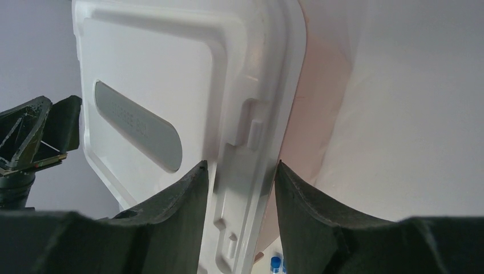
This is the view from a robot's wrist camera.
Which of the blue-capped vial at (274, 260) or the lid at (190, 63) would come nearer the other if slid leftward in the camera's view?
The blue-capped vial.
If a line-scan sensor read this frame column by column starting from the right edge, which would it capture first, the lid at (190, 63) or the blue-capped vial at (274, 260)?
The blue-capped vial.
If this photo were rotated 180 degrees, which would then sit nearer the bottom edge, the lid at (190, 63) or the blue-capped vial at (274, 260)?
The lid.
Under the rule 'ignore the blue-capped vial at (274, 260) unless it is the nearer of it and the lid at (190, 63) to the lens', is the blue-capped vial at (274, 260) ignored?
Yes.
